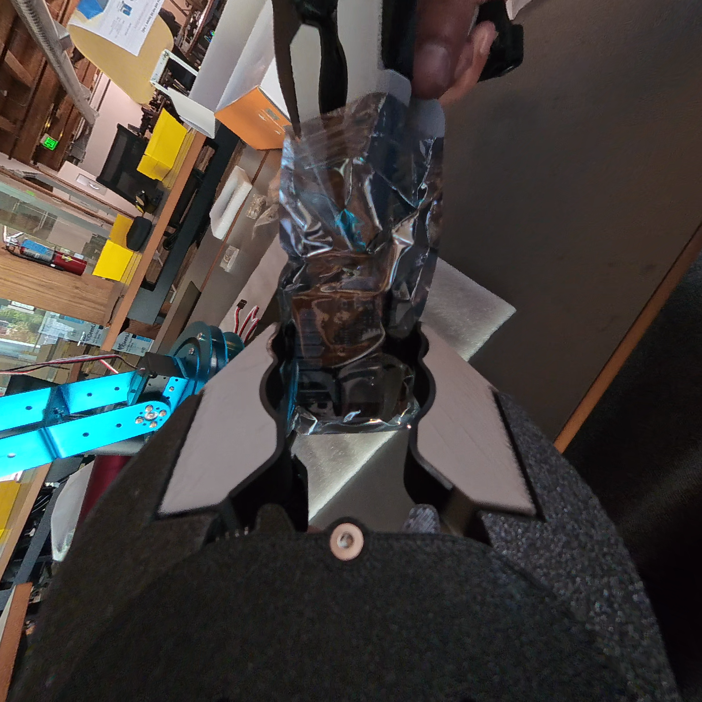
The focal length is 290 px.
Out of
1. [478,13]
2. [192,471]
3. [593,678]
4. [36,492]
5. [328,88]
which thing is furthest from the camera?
[36,492]

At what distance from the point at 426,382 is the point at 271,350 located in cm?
5.8

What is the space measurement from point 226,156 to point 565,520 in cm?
146.1

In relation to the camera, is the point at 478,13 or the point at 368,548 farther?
the point at 478,13

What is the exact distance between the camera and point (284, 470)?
7.3 centimetres

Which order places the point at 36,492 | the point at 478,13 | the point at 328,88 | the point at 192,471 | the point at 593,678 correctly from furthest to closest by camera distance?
1. the point at 36,492
2. the point at 478,13
3. the point at 328,88
4. the point at 192,471
5. the point at 593,678

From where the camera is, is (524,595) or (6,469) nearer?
(524,595)

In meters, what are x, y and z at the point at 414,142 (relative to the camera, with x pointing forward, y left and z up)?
(0.118, -0.026, 0.084)

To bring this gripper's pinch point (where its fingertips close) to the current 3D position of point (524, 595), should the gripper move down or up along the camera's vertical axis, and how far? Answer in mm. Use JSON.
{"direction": "down", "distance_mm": 52}

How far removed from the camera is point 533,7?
20.8 centimetres

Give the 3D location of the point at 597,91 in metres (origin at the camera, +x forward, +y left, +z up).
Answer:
(0.161, -0.134, 0.142)

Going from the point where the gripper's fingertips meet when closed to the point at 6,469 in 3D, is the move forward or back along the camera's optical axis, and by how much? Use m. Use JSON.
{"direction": "forward", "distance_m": 0.021}

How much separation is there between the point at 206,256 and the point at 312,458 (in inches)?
21.76

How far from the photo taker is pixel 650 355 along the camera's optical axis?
0.118m

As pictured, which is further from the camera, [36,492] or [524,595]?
[36,492]

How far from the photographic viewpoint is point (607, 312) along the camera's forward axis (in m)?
0.130

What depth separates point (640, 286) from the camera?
0.125 meters

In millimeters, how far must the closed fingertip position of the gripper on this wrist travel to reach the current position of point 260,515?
107

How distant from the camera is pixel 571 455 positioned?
0.127 meters

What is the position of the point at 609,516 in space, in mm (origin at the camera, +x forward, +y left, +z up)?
(114, -100, -64)

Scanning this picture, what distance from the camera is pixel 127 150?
2.116 metres

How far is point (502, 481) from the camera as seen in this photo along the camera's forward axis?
6.6 cm

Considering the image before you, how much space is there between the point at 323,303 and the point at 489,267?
0.112 m

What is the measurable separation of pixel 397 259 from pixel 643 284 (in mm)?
106

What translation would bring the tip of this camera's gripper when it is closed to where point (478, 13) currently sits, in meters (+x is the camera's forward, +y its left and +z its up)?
(0.005, -0.068, 0.167)

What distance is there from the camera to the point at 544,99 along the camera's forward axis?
0.594ft

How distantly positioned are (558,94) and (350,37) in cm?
14.4
